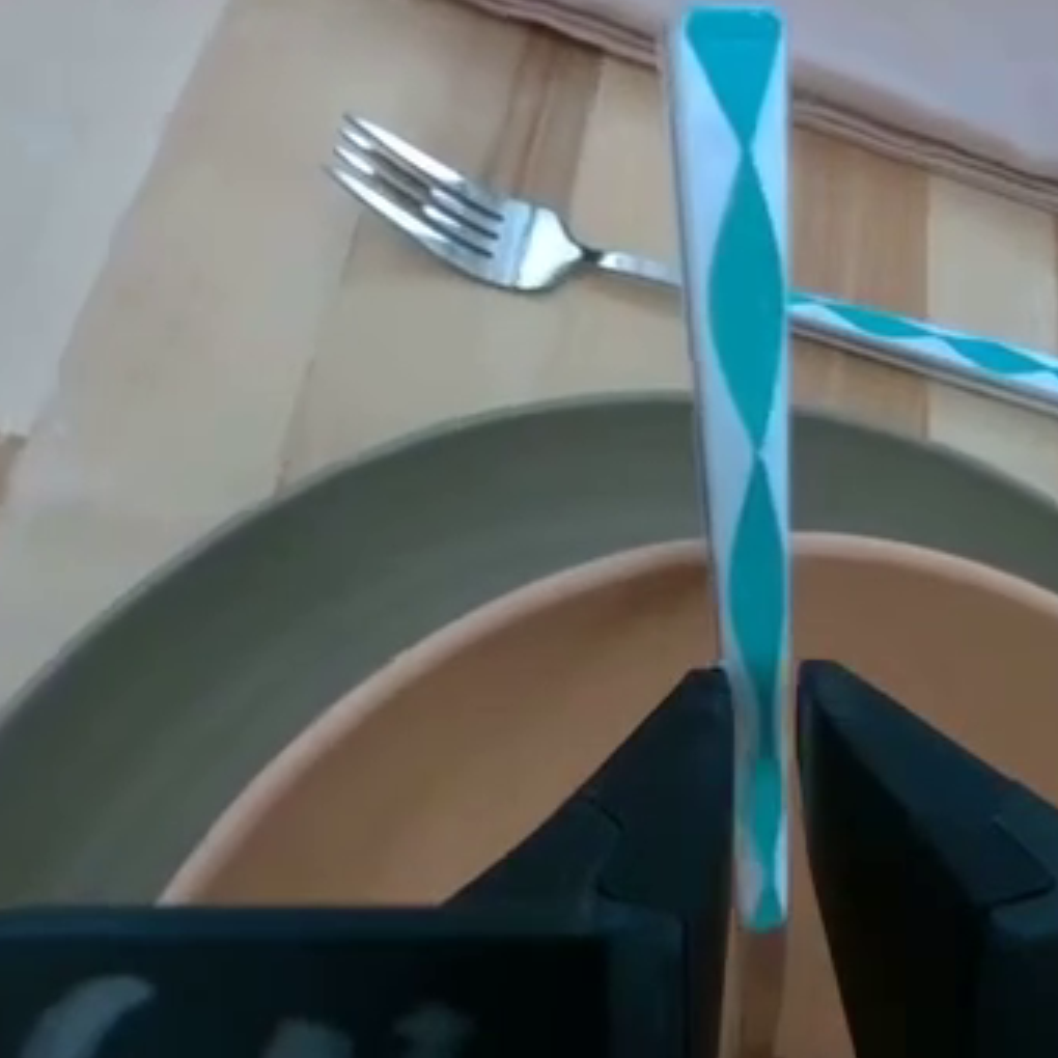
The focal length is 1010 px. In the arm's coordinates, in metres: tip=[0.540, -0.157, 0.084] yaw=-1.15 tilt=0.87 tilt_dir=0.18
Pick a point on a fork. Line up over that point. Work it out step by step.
Fork: at (502, 238)
Spot straight below the gripper: (603, 847)
Gap right in the picture ≈ -0.028 m
Gap up in the picture ≈ 0.129 m
Picture right, in the arm's axes = (cos(yaw), sin(yaw)) = (cos(-1.15), sin(-1.15)) = (0.408, -0.913)
Picture up, in the arm's axes = (-sin(yaw), cos(yaw)) = (0.913, 0.408)
Move = gap right × picture right + gap up × picture up = -0.028 × (0.408, -0.913) + 0.129 × (0.913, 0.408) = (0.106, 0.078) m
Target = tip + move = (0.540, -0.157) + (0.106, 0.078) = (0.646, -0.079) m
Distance to move = √(0.106² + 0.078²) = 0.132 m
Lined up already (within 0.02 m)? 0.132 ≥ 0.02, so no
